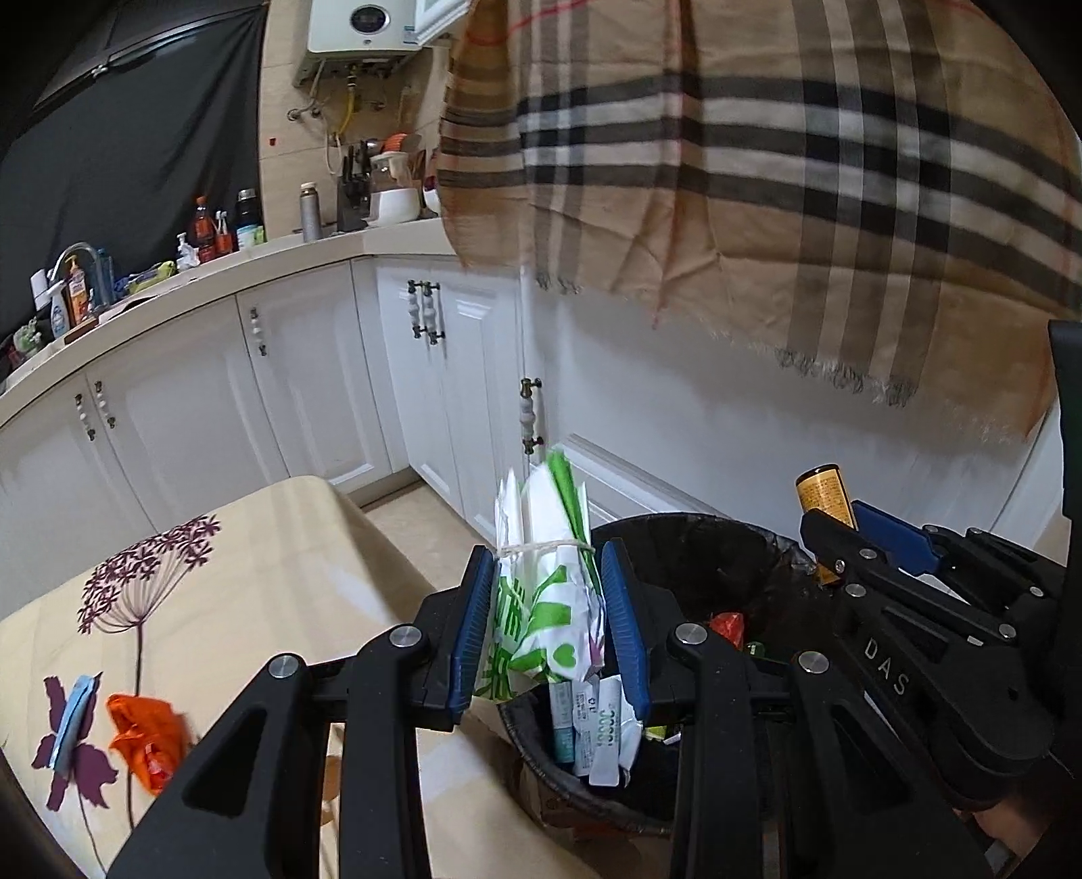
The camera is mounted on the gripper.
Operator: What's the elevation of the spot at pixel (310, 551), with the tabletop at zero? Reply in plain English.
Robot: It's 0 millimetres up.
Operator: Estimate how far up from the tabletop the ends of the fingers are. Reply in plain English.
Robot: The drop is 73 millimetres.
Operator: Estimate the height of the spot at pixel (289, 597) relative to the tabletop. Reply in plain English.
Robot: It's 0 millimetres up.
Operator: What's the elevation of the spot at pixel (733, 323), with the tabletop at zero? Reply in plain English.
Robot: It's 99 millimetres up.
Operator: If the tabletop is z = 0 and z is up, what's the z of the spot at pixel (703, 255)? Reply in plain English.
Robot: Its height is 145 millimetres.
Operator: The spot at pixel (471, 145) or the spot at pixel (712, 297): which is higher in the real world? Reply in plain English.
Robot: It's the spot at pixel (471, 145).
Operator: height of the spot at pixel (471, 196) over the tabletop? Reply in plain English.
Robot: It's 195 millimetres up.
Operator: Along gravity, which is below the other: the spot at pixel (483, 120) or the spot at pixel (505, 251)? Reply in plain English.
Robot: The spot at pixel (505, 251) is lower.
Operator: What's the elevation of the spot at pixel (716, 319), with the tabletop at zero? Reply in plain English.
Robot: Its height is 99 millimetres.
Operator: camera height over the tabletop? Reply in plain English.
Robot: It's 175 millimetres up.
